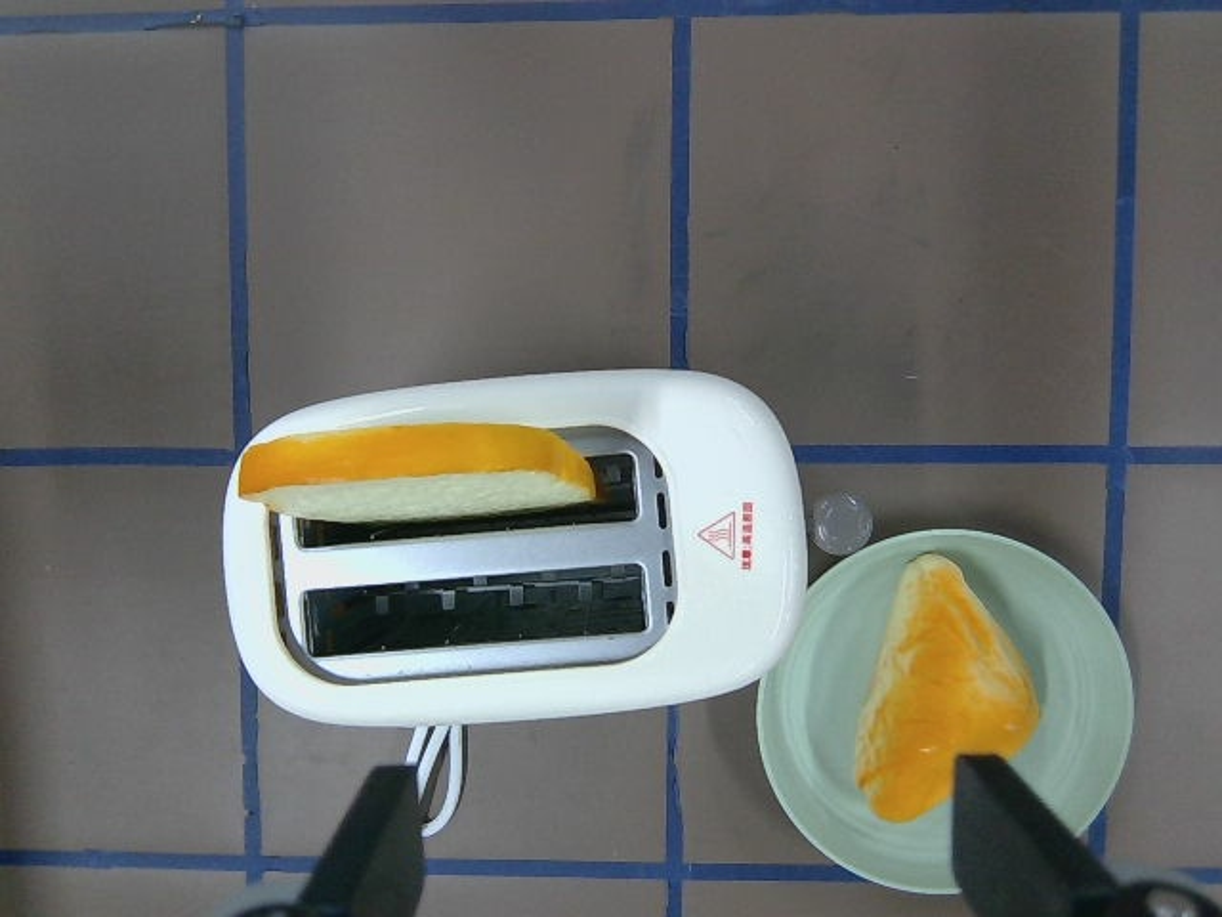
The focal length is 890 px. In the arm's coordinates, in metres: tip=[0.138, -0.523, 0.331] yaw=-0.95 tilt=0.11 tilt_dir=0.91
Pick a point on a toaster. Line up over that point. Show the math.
Toaster: pixel (652, 593)
Where the gripper would land: (662, 607)
Offset right in the image ≈ -0.004 m
Offset up in the image ≈ 0.005 m
Image right, in the arm's axes = (cos(yaw), sin(yaw)) = (cos(-0.95), sin(-0.95)) = (0.582, -0.813)
Image up, in the arm's axes = (-sin(yaw), cos(yaw)) = (0.813, 0.582)
Move = offset right × image right + offset up × image up = -0.004 × (0.582, -0.813) + 0.005 × (0.813, 0.582) = (0.002, 0.006) m
New position = tip + move = (0.138, -0.523) + (0.002, 0.006) = (0.140, -0.517) m
Length of the move = √(0.002² + 0.006²) = 0.006 m
Lined up to begin with (within 0.02 m)? 0.006 < 0.02, so yes
